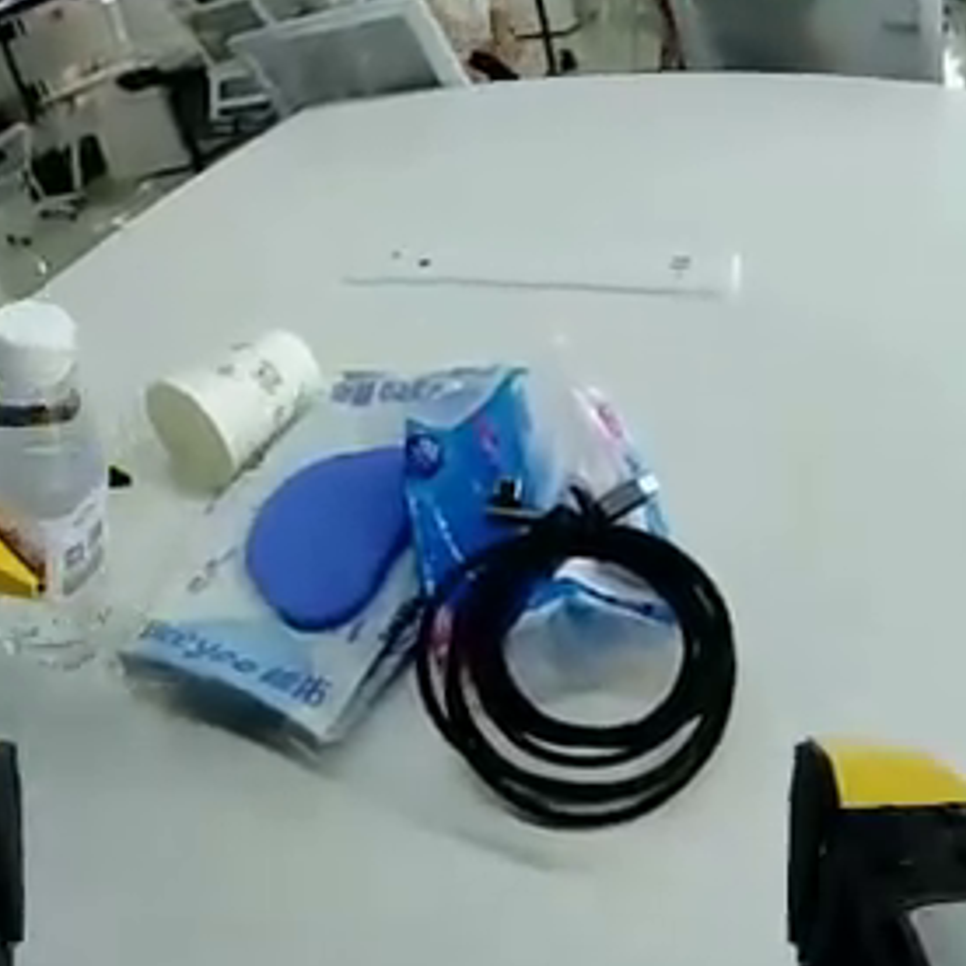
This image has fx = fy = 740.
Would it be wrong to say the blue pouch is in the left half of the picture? No.
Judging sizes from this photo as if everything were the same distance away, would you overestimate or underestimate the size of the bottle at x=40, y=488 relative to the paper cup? Overestimate.
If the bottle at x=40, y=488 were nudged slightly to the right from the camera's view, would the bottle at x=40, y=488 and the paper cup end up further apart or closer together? Closer together.
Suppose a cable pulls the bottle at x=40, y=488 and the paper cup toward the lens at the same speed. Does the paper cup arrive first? No.
